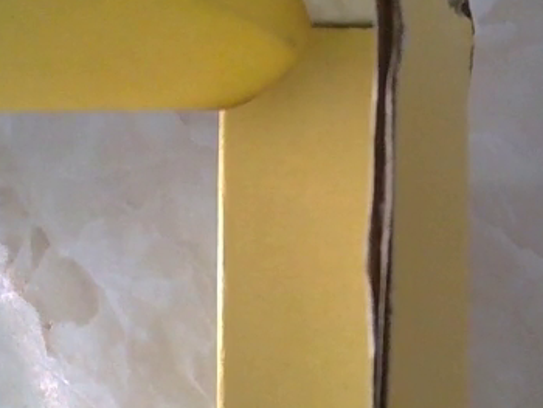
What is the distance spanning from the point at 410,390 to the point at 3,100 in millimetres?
46

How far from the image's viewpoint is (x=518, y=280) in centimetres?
18.9

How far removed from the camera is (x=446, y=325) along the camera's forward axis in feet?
0.211

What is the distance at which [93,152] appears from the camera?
9.02 inches

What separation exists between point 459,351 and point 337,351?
15 mm

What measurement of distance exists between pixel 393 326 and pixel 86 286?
0.182m

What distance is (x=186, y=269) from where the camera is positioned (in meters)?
0.214

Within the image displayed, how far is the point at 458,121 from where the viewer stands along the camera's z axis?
0.221ft

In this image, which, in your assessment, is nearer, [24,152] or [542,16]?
[542,16]

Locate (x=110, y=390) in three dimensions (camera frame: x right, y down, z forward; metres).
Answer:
(-0.056, 0.065, 0.214)

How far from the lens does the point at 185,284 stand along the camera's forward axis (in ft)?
0.701

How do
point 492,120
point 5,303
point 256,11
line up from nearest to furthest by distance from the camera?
point 256,11
point 492,120
point 5,303

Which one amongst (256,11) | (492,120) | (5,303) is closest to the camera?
(256,11)

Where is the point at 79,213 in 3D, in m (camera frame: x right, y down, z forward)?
(-0.068, 0.004, 0.226)

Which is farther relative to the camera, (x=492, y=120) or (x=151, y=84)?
(x=492, y=120)

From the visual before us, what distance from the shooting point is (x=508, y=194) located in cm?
19.4

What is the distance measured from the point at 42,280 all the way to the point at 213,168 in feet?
0.242

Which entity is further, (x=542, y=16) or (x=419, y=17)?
(x=542, y=16)

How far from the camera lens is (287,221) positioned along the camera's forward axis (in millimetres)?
66

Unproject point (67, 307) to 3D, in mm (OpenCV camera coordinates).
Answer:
(-72, 37, 222)

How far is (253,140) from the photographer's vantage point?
2.68 inches

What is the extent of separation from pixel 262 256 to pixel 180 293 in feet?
0.499
